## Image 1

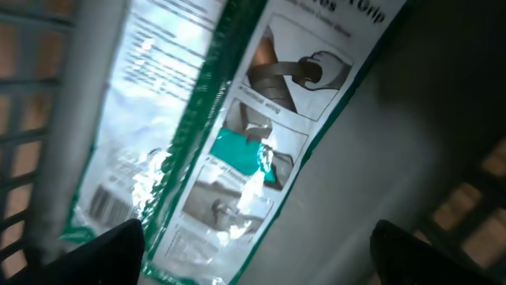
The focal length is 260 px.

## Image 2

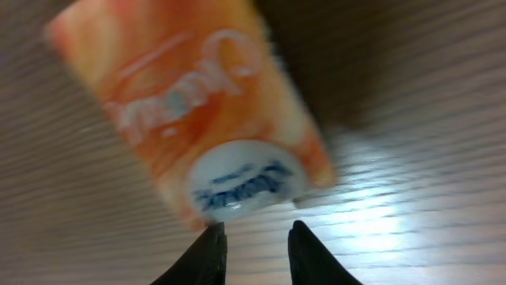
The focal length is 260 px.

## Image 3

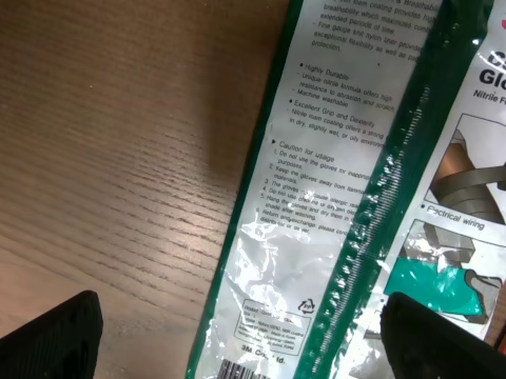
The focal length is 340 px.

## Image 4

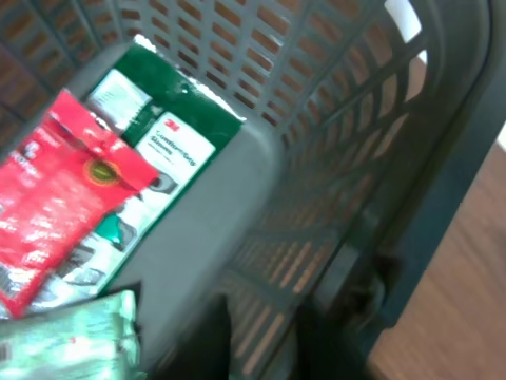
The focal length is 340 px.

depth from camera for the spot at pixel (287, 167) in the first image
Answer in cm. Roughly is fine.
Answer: 16 cm.
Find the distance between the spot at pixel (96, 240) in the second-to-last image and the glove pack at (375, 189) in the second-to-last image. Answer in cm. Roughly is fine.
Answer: 14 cm.
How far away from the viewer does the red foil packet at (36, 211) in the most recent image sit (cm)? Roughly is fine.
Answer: 29 cm.
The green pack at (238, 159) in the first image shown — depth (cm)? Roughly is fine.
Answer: 16 cm.
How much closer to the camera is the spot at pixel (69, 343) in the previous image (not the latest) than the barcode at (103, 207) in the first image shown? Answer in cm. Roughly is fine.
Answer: 11 cm.
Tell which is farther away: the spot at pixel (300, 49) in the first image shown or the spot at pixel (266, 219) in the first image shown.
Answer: The spot at pixel (266, 219) in the first image shown.
